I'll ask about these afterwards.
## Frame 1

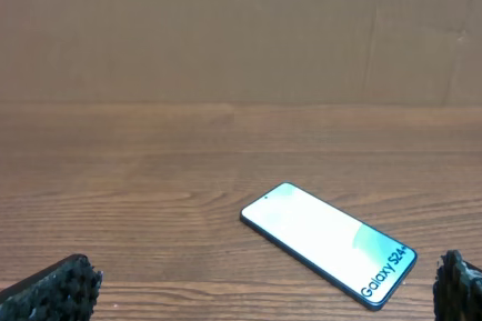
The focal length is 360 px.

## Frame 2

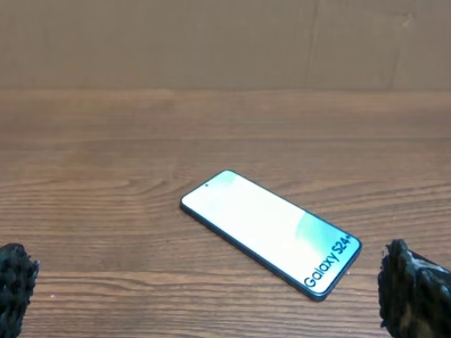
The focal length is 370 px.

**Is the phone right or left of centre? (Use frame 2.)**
right

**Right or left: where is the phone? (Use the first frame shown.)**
right

